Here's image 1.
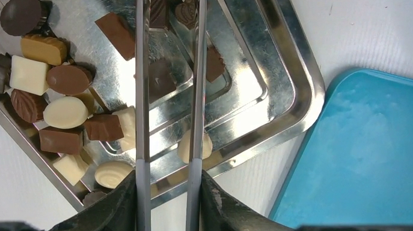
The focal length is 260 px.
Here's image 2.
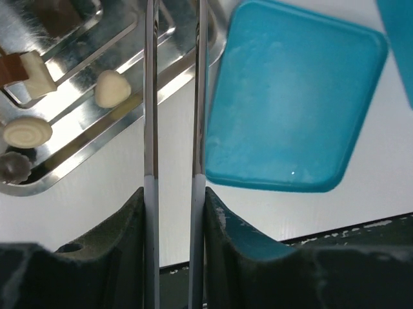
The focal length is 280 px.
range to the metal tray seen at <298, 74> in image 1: 0.216 metres.
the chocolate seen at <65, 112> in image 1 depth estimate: 0.220 metres.
